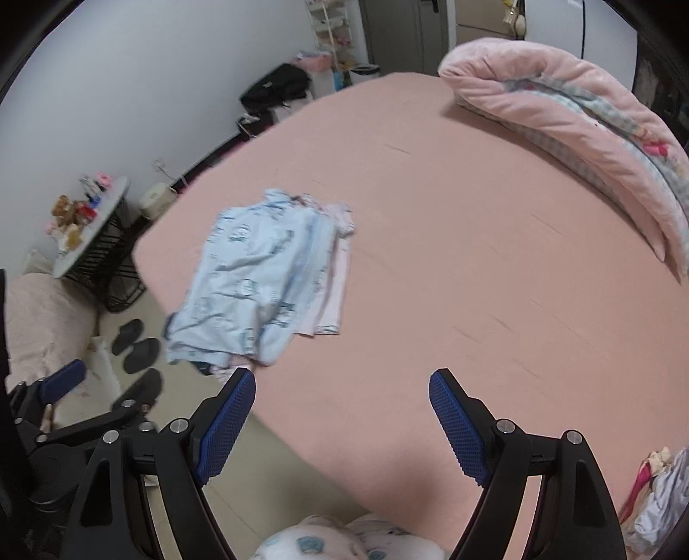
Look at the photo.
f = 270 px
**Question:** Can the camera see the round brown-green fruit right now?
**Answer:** no

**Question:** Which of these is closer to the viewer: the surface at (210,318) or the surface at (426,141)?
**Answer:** the surface at (210,318)

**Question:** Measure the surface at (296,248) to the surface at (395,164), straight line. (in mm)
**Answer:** roughly 330 mm

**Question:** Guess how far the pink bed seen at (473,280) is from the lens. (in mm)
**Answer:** roughly 363 mm

